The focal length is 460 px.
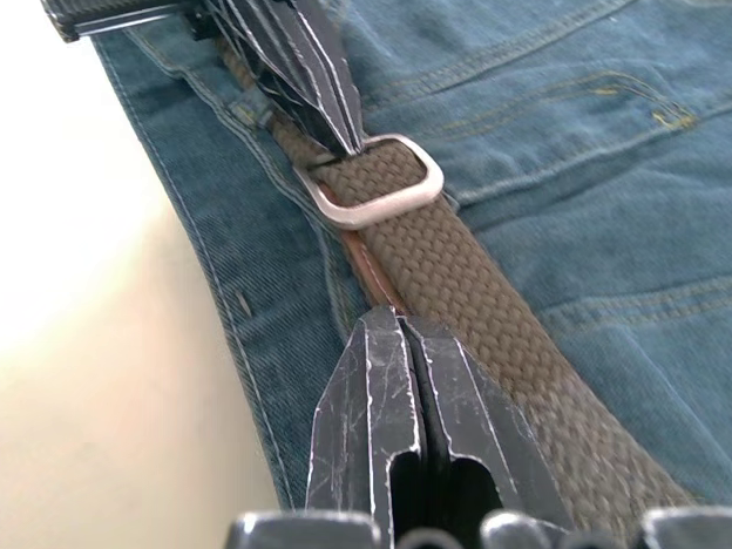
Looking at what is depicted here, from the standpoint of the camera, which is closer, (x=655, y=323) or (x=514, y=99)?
(x=655, y=323)

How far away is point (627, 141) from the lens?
0.188 m

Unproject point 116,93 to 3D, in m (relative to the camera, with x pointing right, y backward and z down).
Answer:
(-0.103, -0.188, -0.075)

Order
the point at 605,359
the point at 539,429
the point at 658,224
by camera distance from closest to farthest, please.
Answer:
the point at 539,429, the point at 605,359, the point at 658,224

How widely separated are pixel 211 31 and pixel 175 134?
0.042 m

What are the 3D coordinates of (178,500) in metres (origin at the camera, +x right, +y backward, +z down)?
(-0.052, -0.128, 0.063)

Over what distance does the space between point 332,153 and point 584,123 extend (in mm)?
111

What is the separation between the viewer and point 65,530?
0.124 m

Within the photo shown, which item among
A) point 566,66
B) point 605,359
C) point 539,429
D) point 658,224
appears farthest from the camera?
point 566,66

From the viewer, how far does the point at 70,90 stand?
205 millimetres

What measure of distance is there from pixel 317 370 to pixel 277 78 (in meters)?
0.092

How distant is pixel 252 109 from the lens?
0.171 m

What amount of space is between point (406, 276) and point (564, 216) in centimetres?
7.6

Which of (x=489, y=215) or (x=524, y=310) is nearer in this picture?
(x=524, y=310)

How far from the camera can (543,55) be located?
0.217 metres

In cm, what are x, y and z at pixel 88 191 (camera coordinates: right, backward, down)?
(-10.8, -17.8, -3.2)

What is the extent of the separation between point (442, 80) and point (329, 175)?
0.292ft

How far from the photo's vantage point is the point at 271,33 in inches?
5.72

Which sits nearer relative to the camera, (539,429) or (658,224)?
(539,429)

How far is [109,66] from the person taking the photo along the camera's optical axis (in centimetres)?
19.4

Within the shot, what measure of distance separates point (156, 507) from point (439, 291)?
98 millimetres

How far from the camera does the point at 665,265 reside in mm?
162

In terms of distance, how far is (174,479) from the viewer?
130 mm
